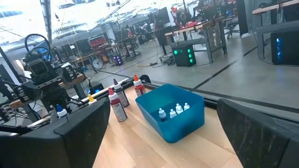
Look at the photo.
### alignment move for the tray at 174,128? Report lengths in millimeters.
42 millimeters right; 149 millimeters down

### What distance along the pointing axis separates the jaws from the tray at 174,128? Report lengths in millimeters.
180 millimeters

